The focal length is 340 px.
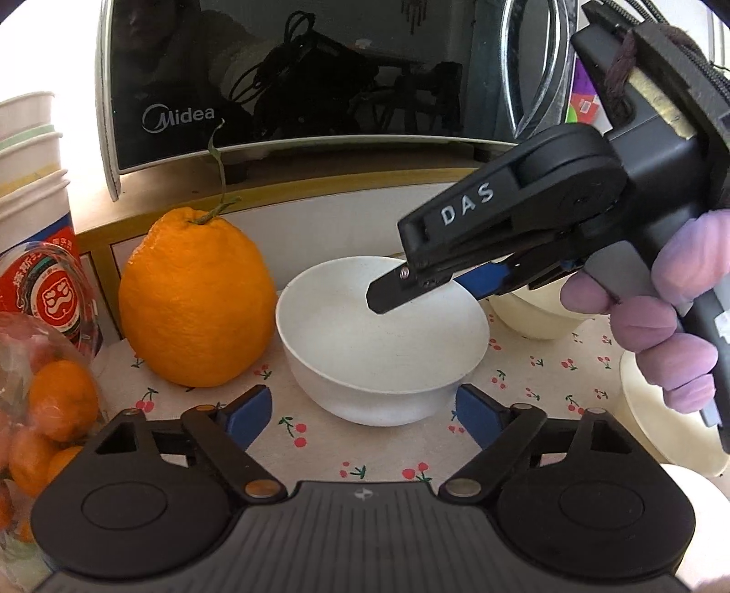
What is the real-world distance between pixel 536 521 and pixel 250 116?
0.240 metres

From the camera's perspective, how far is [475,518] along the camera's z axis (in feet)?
0.165

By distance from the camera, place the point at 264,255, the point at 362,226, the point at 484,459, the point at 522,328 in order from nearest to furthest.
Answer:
the point at 484,459
the point at 522,328
the point at 264,255
the point at 362,226

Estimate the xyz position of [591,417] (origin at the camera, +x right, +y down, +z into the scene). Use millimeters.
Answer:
(67, 31, 80)

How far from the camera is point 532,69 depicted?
274 mm

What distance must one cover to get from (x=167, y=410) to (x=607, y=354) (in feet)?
1.138

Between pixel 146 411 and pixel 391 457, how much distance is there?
147mm

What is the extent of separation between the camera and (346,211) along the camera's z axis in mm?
324

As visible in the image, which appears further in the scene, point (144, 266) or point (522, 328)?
point (522, 328)

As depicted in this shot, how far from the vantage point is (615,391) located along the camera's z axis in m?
0.215

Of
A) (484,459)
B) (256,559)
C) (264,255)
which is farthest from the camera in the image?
(264,255)

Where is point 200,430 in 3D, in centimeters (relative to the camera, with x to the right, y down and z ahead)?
(-4.3, 3.2, 7.9)

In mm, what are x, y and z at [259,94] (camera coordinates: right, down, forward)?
(-67, -140, 181)

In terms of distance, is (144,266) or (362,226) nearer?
(144,266)

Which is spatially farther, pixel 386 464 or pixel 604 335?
pixel 604 335

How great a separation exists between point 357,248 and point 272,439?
0.228m

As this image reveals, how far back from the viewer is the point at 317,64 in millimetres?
188

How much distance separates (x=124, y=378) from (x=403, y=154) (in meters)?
0.365

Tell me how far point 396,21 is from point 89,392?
318mm

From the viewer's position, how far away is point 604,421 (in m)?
0.076

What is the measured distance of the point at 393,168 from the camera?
1.108 ft

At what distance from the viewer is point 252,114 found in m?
0.187

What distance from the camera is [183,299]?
0.170 m
